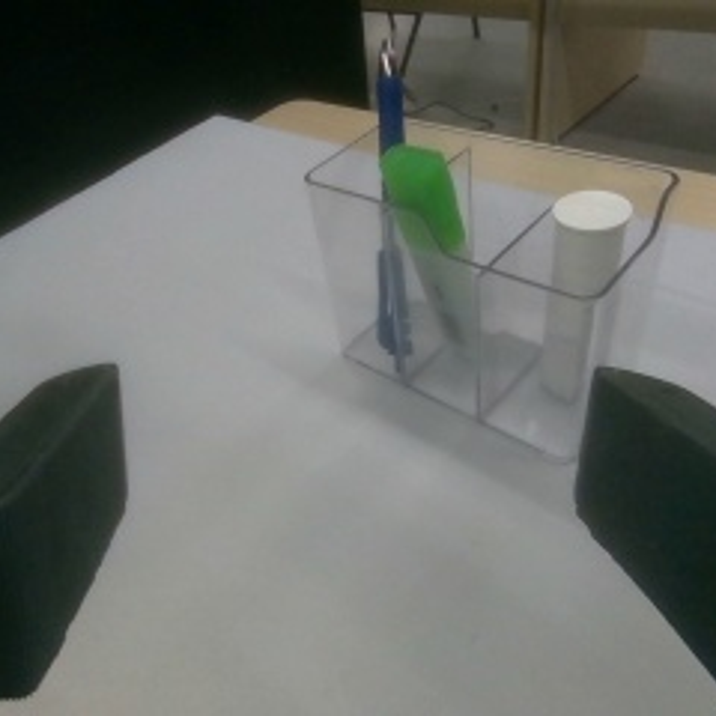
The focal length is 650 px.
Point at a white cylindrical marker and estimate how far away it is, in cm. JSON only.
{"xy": [592, 213], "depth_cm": 23.3}
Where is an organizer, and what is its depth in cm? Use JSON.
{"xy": [443, 314], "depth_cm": 26.2}
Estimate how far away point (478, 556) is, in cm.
24.3
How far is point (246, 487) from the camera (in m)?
0.287
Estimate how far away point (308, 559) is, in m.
0.256
